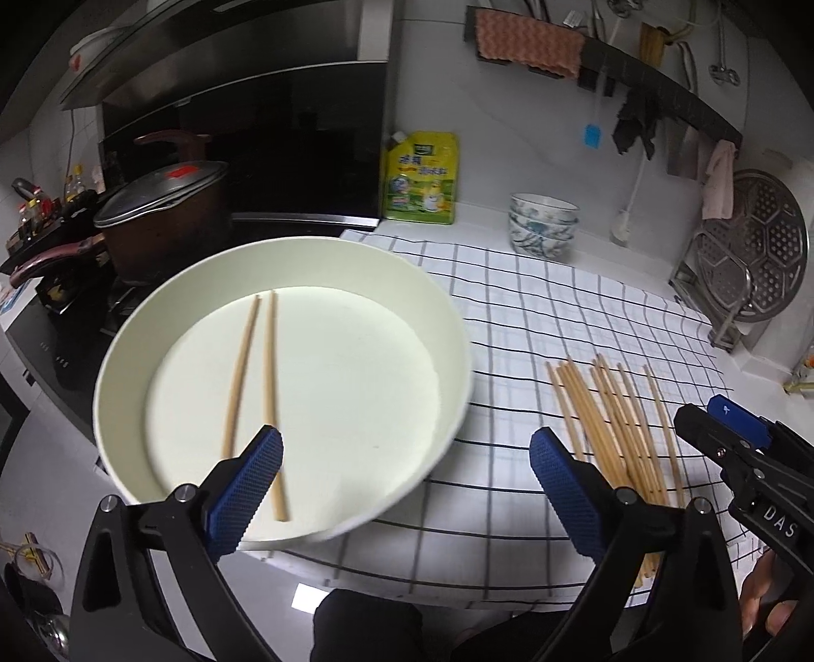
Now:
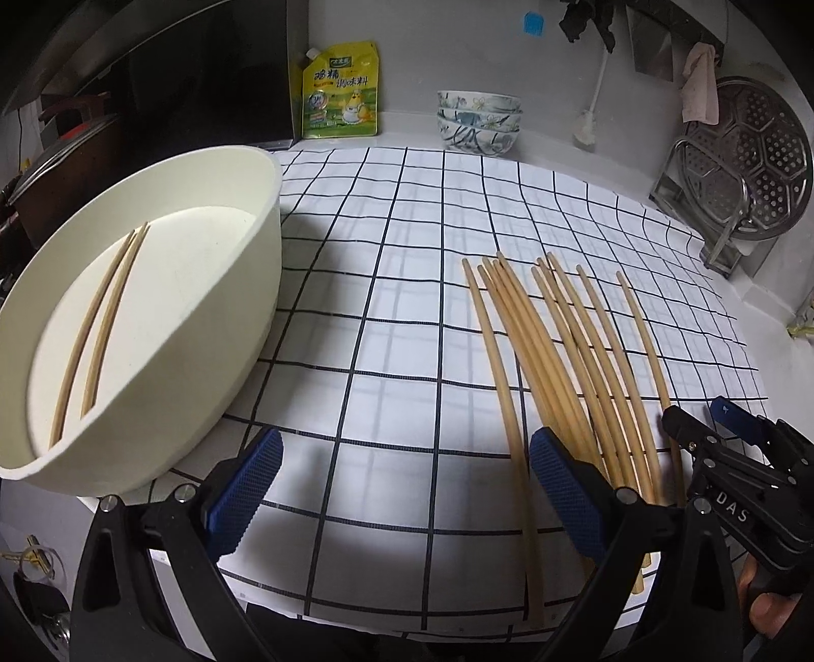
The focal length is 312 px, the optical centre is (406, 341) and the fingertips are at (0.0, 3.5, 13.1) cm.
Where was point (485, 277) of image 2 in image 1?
[562, 377]
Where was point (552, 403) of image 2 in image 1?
[606, 462]
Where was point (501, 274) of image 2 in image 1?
[572, 374]
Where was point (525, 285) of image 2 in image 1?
[586, 382]
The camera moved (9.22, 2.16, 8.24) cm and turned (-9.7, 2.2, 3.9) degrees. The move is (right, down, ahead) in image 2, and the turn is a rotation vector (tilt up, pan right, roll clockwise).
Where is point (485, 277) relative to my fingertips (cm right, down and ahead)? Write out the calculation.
Same point in image 1: (562, 377)
Lens distortion: too large to triangulate
Depth by eye ≈ 21.5 cm
Right of the camera ≈ 5.6 cm
Down from the camera ≈ -4.5 cm
Offset = (right, down, depth) - fingertips = (5.6, -4.5, 21.5) - (0.0, 3.5, 13.1) = (5.6, -8.0, 8.4) cm
If I closed now, would that point be between the fingertips? no
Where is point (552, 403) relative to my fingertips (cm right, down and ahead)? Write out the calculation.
Same point in image 1: (606, 462)
Lens distortion: too large to triangulate
Depth by eye ≈ 15.6 cm
Right of the camera ≈ 8.0 cm
Down from the camera ≈ 3.4 cm
Offset = (right, down, depth) - fingertips = (8.0, 3.4, 15.6) - (0.0, 3.5, 13.1) = (8.0, -0.1, 2.5) cm
If I closed now, would that point be between the fingertips? no
